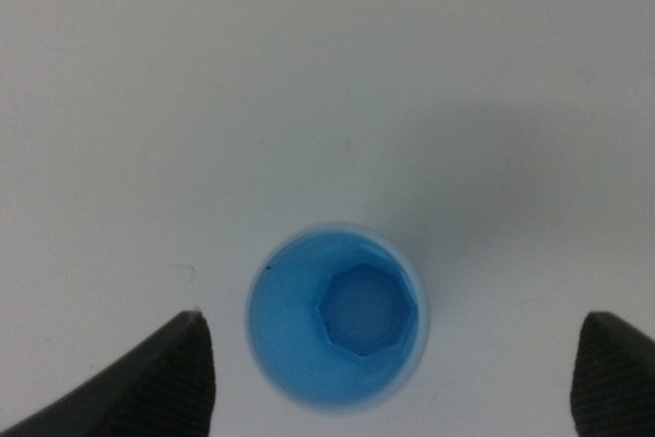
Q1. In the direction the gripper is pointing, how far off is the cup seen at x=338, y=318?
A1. 16.3 centimeters

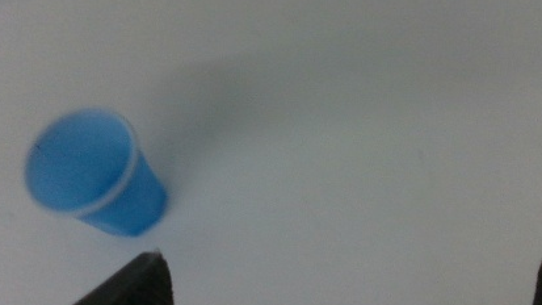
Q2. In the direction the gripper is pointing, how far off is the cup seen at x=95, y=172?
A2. 28.1 centimeters

